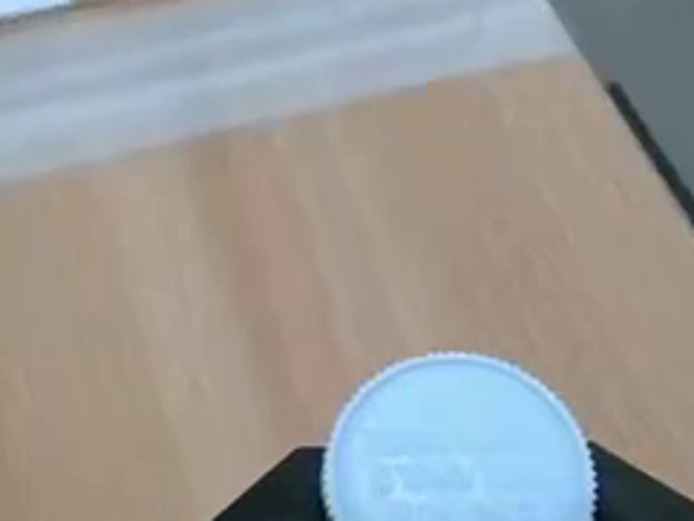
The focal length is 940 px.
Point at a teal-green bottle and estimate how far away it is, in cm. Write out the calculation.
Location: (456, 499)
Edges: (327, 510), (594, 493)
Size in the image = √((594 - 327)² + (510 - 493)²) = 268 px
Real size ≈ 2.5 cm
Depth = focal length × real size / size in the image = 940 × 2.5 / 268 = 8.8 cm
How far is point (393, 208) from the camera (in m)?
0.203
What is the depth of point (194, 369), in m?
0.180
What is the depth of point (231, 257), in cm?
19.4
